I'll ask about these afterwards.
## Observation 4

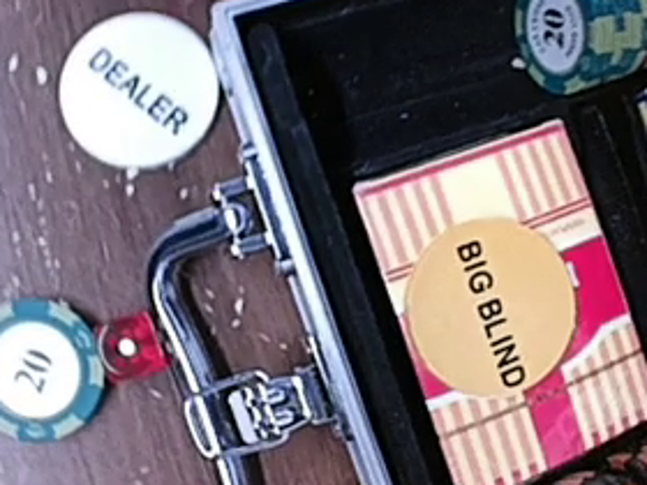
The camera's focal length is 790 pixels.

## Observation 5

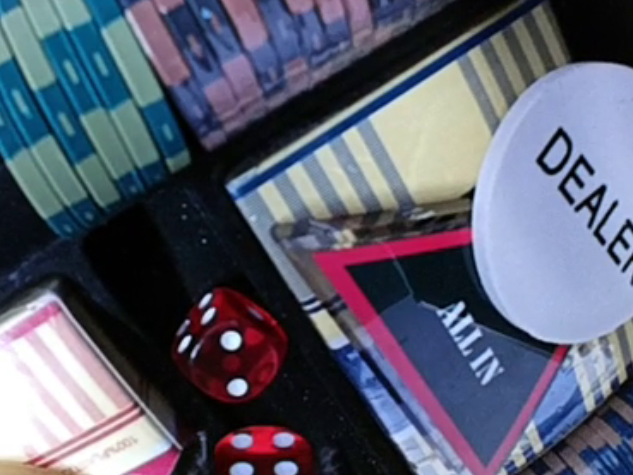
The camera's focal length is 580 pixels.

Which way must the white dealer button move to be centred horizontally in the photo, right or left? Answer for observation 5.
left
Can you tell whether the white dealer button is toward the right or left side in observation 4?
left
